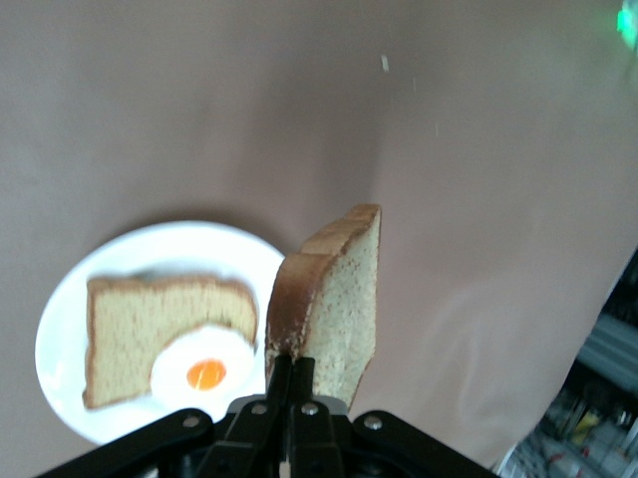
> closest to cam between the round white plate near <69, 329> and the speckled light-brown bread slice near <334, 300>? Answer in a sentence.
Of the two, the round white plate near <69, 329> and the speckled light-brown bread slice near <334, 300>, the one nearest the camera is the speckled light-brown bread slice.
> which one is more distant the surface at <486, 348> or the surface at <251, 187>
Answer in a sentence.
When the surface at <486, 348> and the surface at <251, 187> are compared by camera distance, the farther is the surface at <486, 348>.
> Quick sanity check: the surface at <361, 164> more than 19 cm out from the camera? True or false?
true
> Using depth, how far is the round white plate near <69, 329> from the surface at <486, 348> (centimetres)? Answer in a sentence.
The 3D distance between the round white plate near <69, 329> and the surface at <486, 348> comes to 48.7 cm.
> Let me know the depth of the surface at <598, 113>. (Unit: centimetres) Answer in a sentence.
The surface at <598, 113> has a depth from the camera of 45.6 cm.
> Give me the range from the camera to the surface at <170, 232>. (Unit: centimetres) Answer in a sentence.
The depth of the surface at <170, 232> is 30.1 cm.
